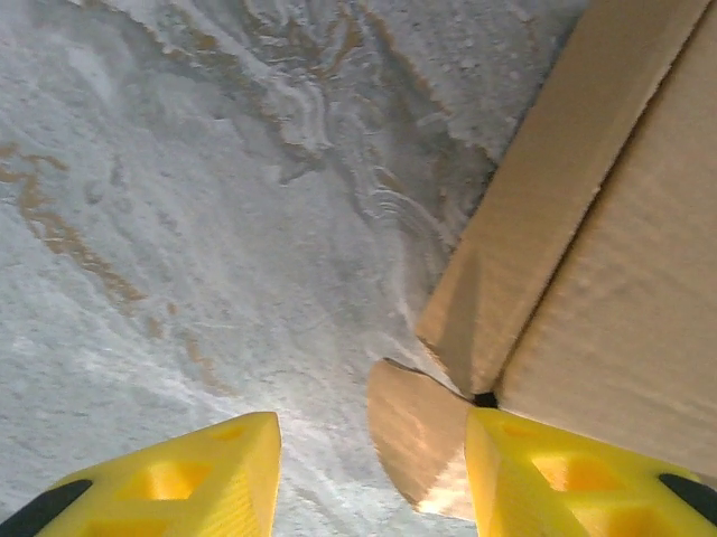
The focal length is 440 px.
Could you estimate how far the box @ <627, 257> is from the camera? 15.2 cm
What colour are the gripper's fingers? Mostly yellow
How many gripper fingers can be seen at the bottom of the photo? Two gripper fingers can be seen.
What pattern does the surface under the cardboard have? It has a marbled, stone-like pattern with streaks and swirls.
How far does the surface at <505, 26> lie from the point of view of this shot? 17.4 cm
